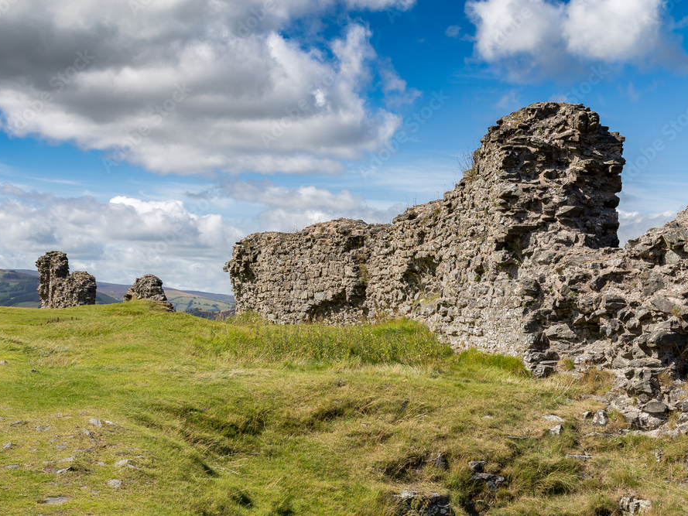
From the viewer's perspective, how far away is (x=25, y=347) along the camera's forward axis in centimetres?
1206

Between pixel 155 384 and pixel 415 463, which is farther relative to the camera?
pixel 155 384

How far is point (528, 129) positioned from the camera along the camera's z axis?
13.3 meters

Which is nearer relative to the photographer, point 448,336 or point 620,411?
point 620,411

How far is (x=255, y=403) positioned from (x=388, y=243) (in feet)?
39.4

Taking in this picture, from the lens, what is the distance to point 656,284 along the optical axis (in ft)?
30.7

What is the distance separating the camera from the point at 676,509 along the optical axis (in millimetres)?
6101

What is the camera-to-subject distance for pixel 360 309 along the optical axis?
20.8 meters

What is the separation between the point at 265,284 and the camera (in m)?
24.4

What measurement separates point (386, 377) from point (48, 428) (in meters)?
5.79

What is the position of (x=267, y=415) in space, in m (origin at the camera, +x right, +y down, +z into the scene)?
(-1.17, 2.41, 8.18)

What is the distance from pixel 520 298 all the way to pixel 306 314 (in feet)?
39.6

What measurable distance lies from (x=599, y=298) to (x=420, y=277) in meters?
7.74

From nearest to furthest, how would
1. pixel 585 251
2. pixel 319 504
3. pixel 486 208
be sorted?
pixel 319 504, pixel 585 251, pixel 486 208

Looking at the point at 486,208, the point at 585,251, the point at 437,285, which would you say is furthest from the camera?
the point at 437,285

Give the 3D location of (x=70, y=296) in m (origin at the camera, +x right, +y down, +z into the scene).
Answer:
(-16.91, 2.39, 33.21)

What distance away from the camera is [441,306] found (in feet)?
48.6

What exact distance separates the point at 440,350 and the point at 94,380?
8073 mm

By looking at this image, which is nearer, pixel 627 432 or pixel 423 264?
pixel 627 432

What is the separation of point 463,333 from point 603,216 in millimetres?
4319

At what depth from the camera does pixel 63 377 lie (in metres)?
8.76

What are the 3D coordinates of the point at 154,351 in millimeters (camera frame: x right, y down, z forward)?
(-4351, 2151, 12328)

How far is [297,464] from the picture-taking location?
23.3 feet
